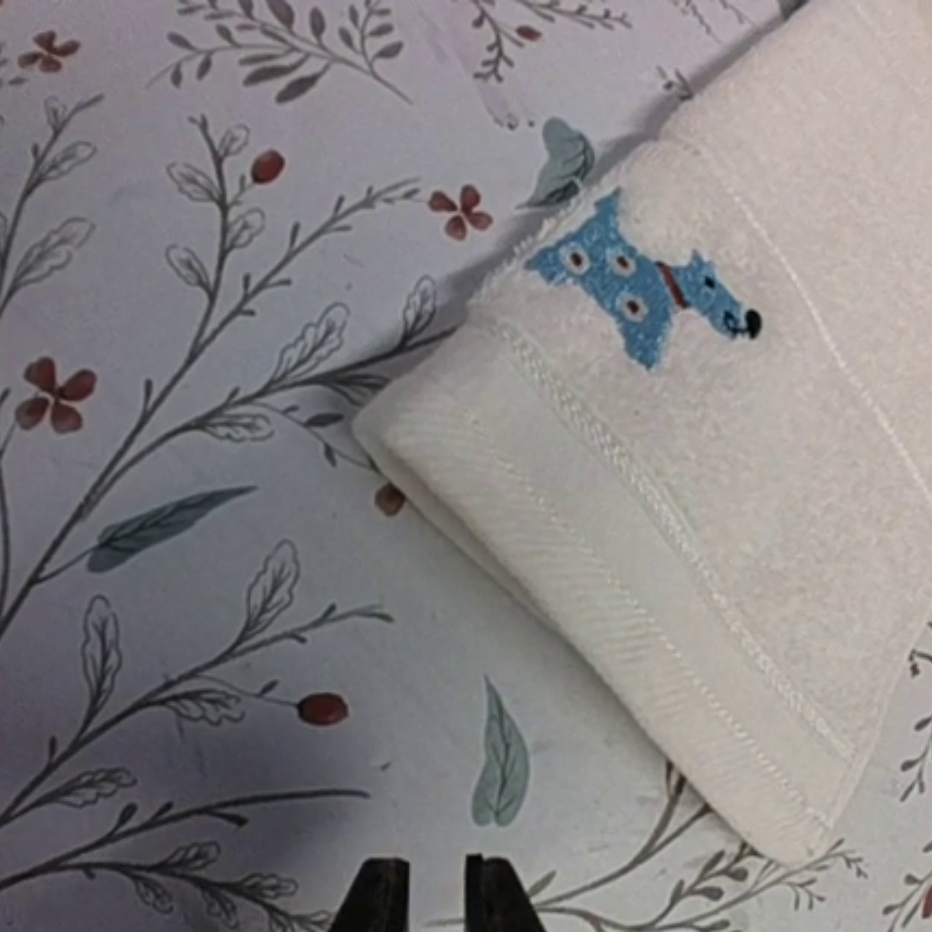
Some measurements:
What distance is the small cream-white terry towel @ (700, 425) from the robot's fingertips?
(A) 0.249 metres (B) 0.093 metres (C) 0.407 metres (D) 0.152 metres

(B)

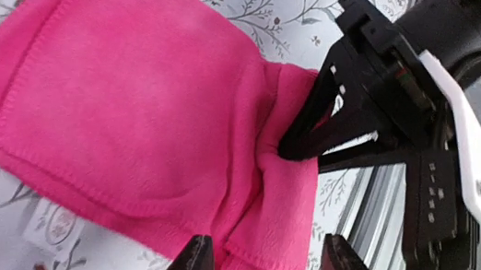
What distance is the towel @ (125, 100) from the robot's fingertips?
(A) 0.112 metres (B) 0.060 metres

(A)

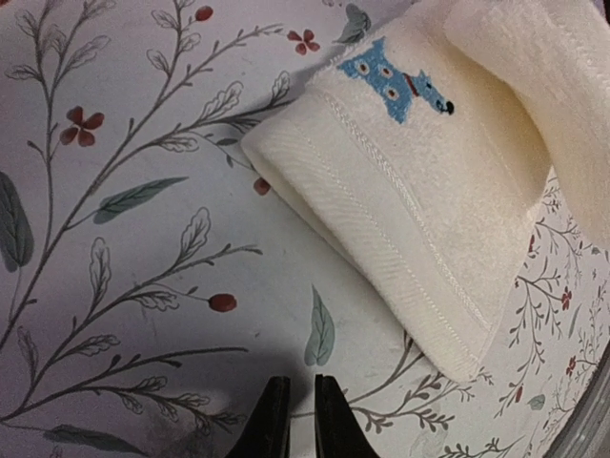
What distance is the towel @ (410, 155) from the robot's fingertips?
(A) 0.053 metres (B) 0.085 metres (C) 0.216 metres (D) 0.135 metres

(B)

